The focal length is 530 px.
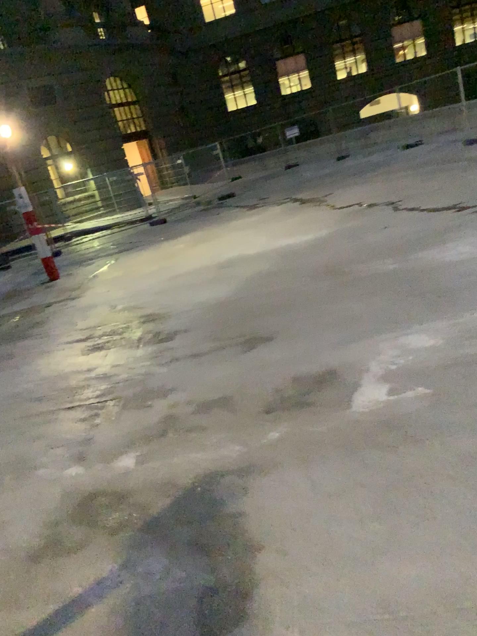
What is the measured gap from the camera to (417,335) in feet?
12.3

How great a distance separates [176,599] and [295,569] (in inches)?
18.3

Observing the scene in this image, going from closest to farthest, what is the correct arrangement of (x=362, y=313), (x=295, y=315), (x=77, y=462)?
(x=77, y=462) → (x=362, y=313) → (x=295, y=315)

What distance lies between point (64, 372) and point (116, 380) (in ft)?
2.56

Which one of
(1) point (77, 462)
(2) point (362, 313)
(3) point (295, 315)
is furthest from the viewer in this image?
(3) point (295, 315)

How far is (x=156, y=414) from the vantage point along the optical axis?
3602 millimetres

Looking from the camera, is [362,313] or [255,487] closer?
[255,487]

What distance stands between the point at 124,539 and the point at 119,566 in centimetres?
17

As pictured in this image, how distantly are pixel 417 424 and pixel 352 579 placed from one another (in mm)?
1023

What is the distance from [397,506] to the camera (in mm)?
2168

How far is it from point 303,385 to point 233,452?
787mm

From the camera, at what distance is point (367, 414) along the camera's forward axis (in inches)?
114

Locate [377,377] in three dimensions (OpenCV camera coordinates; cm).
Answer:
(87, 41, 330)

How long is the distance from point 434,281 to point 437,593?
3.40 m

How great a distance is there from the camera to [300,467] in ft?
8.54

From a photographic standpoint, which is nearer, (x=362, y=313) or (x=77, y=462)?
(x=77, y=462)

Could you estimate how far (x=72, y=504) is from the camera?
9.23 ft

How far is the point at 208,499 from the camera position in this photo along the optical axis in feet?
8.36

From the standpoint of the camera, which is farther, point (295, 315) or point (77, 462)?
point (295, 315)

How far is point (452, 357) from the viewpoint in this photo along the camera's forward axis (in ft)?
10.8

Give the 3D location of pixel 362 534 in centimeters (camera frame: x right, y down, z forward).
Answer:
(49, 87, 207)

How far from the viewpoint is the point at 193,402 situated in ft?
11.9

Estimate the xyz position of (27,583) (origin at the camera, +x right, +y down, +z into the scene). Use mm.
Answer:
(-917, 1191, 2312)
